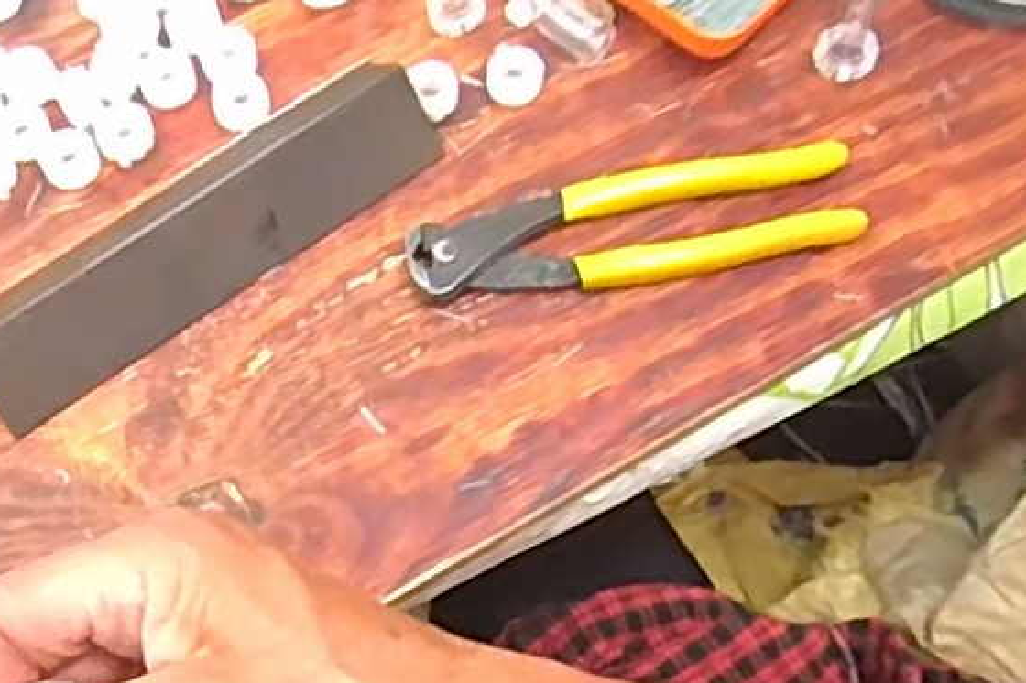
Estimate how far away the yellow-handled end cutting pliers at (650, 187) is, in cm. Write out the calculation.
Edges: (404, 261), (849, 161)
Physical size across the line of sight ≈ 16.8 cm
Size in the image = √((849 - 404)² + (261 - 161)²) = 456 px
Focal length ≈ 1210 px
Distance from the camera = focal length · physical size / size in the image = 1210 · 16.8 / 456 = 44.6 cm
